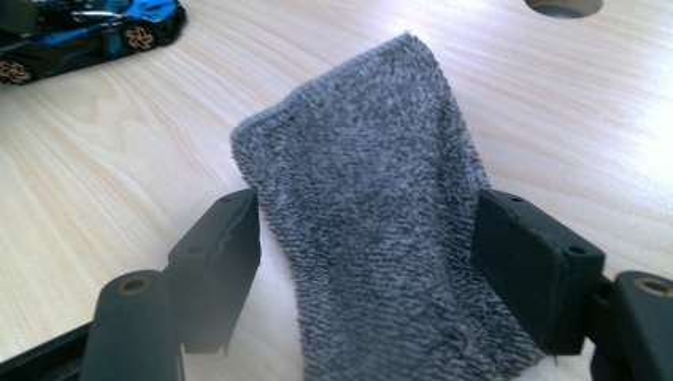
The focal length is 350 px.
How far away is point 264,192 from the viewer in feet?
0.51

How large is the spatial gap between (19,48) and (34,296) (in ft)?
0.59

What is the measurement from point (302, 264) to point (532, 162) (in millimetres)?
122

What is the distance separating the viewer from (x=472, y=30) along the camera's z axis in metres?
0.23

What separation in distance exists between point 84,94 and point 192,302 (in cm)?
24.1

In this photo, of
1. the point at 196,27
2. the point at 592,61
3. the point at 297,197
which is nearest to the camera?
the point at 297,197

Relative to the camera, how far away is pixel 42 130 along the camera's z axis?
0.22m

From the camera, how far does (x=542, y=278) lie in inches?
2.83

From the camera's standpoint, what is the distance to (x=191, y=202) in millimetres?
177

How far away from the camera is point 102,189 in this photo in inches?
7.42

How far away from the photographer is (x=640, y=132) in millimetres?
172

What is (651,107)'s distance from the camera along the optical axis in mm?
180

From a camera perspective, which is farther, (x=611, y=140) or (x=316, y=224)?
(x=611, y=140)

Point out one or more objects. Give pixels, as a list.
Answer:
- cloth [381, 230]

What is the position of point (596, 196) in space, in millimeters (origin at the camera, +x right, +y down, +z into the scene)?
(118, 3, 155)

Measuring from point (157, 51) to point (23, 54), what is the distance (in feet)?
0.28

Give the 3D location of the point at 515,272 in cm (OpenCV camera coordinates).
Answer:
(4.2, 1.9, 8.0)

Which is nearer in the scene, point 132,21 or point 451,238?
point 451,238
